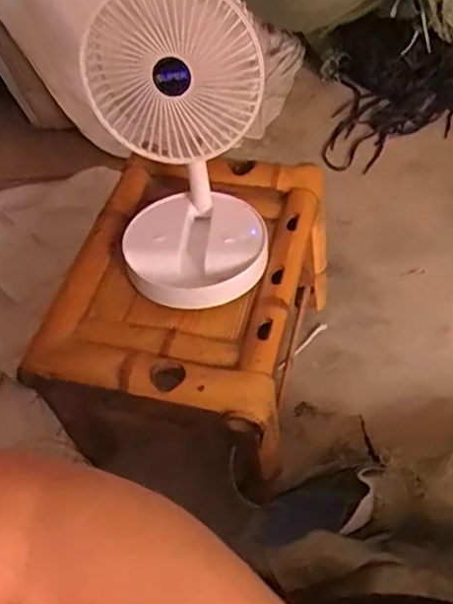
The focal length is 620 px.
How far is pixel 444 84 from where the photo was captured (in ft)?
4.189

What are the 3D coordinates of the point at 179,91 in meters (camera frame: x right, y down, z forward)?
(-0.043, -0.193, 0.578)

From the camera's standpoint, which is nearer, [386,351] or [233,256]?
[233,256]

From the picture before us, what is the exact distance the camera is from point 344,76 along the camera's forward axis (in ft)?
4.314

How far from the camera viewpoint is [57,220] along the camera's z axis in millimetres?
1172

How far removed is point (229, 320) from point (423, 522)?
12.39 inches

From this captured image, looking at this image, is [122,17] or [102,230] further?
[102,230]

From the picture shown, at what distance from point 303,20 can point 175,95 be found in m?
0.649

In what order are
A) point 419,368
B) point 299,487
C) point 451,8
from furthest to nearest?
point 451,8, point 419,368, point 299,487

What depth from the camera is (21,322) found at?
39.35 inches

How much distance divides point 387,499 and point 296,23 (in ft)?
2.796

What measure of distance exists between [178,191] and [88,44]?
23.8 cm

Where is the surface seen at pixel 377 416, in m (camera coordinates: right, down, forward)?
(0.215, 0.162, 0.866)

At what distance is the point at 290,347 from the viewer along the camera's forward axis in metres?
0.880

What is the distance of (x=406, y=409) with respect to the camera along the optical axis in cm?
86.1

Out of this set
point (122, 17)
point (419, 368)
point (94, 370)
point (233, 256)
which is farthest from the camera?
point (419, 368)

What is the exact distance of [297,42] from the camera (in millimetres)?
1418

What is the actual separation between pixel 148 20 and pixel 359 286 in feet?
1.916

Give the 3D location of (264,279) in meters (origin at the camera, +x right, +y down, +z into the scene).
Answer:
(0.043, -0.025, 0.699)

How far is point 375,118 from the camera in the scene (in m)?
1.257

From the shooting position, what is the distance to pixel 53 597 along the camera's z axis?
8.91 inches

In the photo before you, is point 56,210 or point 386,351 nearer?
point 386,351

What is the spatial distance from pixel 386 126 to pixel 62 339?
84.0 cm
